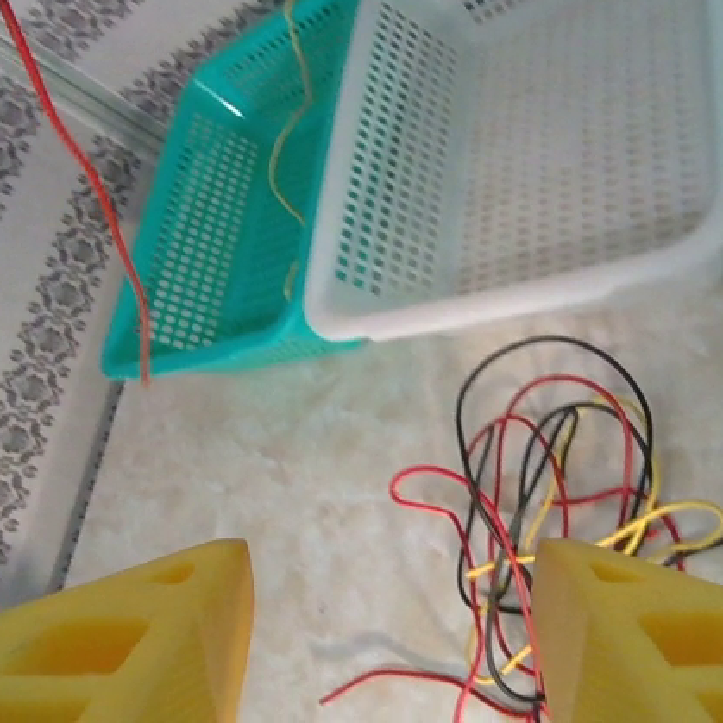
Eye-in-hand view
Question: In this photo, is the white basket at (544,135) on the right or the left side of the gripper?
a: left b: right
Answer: b

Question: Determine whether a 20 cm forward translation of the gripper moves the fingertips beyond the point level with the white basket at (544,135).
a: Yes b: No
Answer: b

